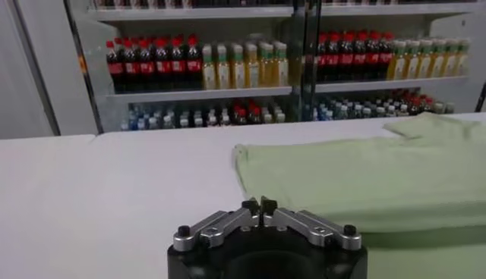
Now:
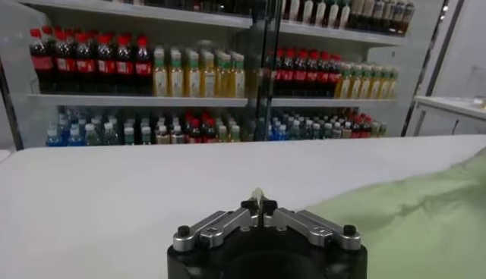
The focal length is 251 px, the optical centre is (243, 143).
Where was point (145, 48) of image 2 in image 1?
[194, 46]
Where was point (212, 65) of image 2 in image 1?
[255, 57]
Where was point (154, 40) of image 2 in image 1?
[203, 39]
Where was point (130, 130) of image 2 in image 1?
[185, 121]
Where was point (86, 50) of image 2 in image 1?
[147, 54]
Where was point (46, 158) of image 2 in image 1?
[117, 139]
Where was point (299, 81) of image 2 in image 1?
[345, 65]
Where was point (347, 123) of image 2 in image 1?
[403, 106]
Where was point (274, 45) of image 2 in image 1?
[316, 31]
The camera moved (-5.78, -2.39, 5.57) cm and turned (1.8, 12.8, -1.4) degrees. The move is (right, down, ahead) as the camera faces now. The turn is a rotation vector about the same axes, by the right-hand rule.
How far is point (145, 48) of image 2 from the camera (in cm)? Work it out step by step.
In image 1: (194, 46)
Lens distortion: small
With the camera's turn undone = (194, 46) rotated by (-1.8, -12.8, 1.4) degrees = (136, 47)
Parallax in x = 136 − 145 = -9 px, too small to triangulate
Depth ≈ 104.5 cm
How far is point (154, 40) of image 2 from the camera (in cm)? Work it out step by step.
In image 1: (203, 39)
Lens distortion: small
With the camera's turn undone = (203, 39) rotated by (-1.8, -12.8, 1.4) degrees = (146, 40)
Parallax in x = 146 − 154 = -8 px, too small to triangulate
Depth ≈ 129.5 cm
